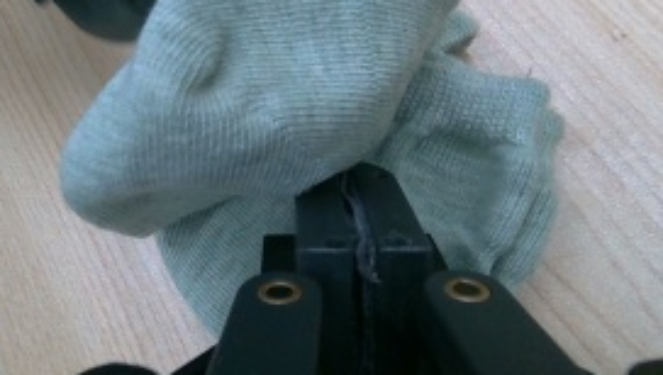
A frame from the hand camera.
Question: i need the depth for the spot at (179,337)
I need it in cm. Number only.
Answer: 11.4

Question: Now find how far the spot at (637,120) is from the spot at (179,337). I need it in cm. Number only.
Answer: 10.6

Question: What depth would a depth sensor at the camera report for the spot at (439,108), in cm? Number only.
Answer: 9.4

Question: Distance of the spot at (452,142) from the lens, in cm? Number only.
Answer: 9.5

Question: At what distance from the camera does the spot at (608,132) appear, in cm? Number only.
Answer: 11.2

